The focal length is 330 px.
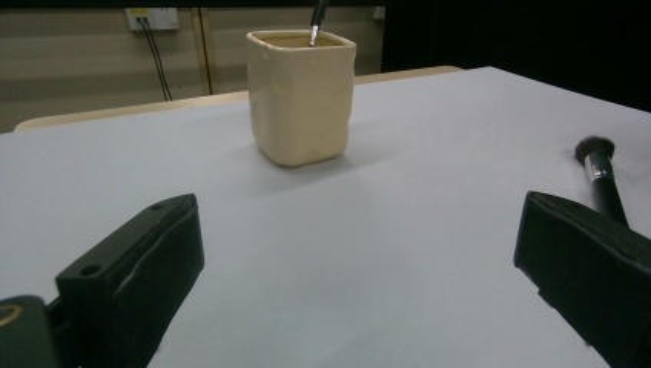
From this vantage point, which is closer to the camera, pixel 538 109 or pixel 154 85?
pixel 538 109

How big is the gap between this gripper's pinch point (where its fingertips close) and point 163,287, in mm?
65

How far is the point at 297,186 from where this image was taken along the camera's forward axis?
0.966 ft

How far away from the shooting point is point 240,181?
11.63 inches

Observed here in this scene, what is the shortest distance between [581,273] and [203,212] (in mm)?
239

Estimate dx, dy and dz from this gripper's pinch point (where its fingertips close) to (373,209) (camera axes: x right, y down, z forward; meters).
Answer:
(0.029, 0.013, 0.158)

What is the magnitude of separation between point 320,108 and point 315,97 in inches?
0.45

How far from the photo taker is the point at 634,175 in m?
0.341

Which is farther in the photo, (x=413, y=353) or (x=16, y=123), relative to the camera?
(x=16, y=123)

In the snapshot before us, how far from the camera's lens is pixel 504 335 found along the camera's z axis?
18.3 cm

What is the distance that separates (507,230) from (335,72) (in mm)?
187

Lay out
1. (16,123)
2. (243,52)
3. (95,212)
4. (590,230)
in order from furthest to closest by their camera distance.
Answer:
(243,52) > (16,123) > (95,212) > (590,230)

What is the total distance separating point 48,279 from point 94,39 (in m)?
1.281

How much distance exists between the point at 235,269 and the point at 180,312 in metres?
0.040

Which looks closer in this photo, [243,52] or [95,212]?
[95,212]

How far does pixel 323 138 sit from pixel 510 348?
0.698ft

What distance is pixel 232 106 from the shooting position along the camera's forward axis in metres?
0.439

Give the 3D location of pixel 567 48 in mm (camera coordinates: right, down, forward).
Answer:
(718, -405, 984)

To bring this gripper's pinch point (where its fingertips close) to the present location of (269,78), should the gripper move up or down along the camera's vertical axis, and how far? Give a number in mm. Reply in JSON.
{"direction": "up", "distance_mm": 92}

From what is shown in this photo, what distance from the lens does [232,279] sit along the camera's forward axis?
205mm

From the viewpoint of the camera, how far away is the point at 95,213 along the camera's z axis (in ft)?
0.819

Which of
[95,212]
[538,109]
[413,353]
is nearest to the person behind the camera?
[413,353]

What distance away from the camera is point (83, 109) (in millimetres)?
1234

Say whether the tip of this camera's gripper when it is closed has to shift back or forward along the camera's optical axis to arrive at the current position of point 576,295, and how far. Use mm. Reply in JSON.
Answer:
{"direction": "back", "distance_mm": 41}

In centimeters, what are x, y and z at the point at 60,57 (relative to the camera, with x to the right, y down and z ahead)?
(-90.2, -43.1, 112.3)

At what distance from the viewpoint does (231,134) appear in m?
0.371

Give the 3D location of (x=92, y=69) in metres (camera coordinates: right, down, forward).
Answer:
(-0.841, -0.413, 1.191)
